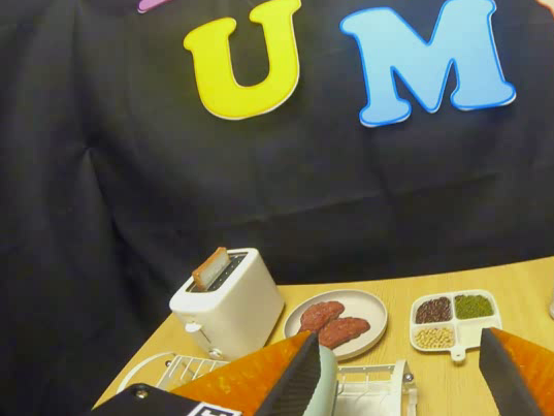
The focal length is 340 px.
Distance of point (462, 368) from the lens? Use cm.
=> 39.2
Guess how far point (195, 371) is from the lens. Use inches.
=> 21.2
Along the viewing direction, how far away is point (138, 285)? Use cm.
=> 102.3
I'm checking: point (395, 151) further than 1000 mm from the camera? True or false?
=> false
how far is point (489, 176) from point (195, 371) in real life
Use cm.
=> 75.2
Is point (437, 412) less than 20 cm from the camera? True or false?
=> false
